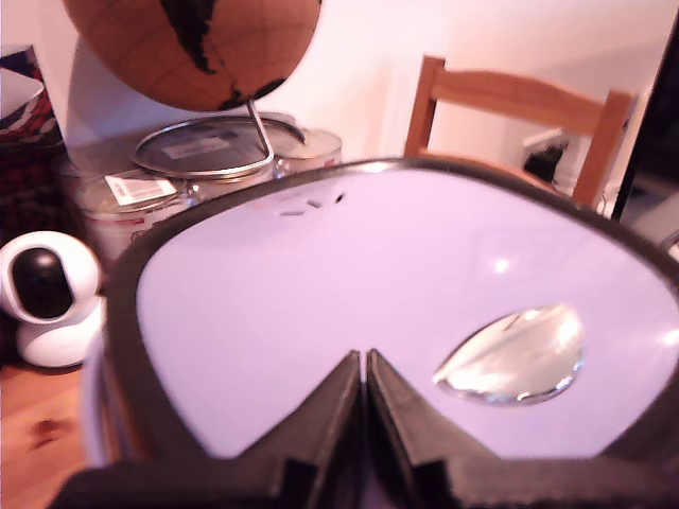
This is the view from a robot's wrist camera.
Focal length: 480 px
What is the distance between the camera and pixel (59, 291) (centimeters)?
42.5 centimeters.
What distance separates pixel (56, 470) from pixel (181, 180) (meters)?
0.291 meters.
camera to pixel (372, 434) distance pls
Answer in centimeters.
11.4 centimeters.
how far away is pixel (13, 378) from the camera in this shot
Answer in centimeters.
41.3 centimeters.
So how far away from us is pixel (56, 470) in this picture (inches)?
13.3 inches.
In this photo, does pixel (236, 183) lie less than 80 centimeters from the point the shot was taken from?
Yes.
